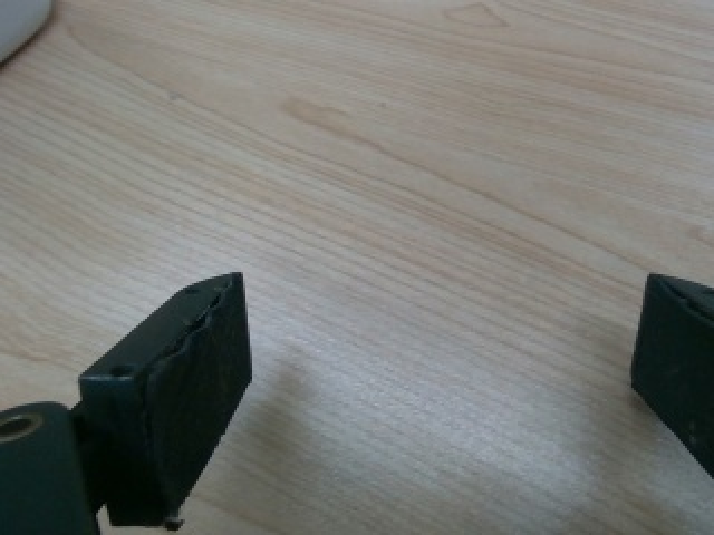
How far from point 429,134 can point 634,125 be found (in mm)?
57

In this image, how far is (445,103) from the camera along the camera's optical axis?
0.460ft

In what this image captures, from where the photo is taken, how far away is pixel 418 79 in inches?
5.73

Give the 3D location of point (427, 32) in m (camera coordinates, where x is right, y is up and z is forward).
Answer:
(0.023, 0.076, 0.154)

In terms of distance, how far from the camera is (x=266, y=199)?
0.434 ft

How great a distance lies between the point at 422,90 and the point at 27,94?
125mm

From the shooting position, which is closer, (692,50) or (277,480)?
(277,480)

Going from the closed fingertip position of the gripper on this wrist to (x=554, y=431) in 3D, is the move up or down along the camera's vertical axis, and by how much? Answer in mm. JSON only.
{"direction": "down", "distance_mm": 28}

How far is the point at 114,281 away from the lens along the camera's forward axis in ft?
0.417

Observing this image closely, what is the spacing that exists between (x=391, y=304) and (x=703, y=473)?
7.3cm

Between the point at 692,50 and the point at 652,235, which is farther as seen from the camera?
the point at 692,50

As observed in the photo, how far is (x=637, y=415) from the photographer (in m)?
0.096

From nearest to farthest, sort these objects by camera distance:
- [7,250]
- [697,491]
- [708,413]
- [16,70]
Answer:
[708,413] < [697,491] < [7,250] < [16,70]

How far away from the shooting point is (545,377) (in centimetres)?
10.2

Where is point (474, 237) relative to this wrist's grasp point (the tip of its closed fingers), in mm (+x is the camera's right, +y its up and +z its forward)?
(10, 14, 8)

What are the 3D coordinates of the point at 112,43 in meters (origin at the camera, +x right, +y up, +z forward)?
(-0.081, 0.075, 0.169)

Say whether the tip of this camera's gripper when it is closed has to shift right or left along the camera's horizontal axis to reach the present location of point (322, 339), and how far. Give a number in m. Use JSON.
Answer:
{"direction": "left", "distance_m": 0.027}

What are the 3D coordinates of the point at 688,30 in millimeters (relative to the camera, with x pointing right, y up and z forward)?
(104, 75, 142)

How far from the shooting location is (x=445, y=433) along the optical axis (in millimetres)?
100

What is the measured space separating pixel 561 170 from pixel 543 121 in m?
0.018

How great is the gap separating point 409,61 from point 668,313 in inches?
4.30

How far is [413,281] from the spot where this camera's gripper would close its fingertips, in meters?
0.008

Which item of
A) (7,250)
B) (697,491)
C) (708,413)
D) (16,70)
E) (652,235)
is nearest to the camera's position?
(708,413)

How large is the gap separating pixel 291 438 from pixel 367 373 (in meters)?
0.021

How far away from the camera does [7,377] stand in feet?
0.391

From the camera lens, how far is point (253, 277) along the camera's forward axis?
0.122m
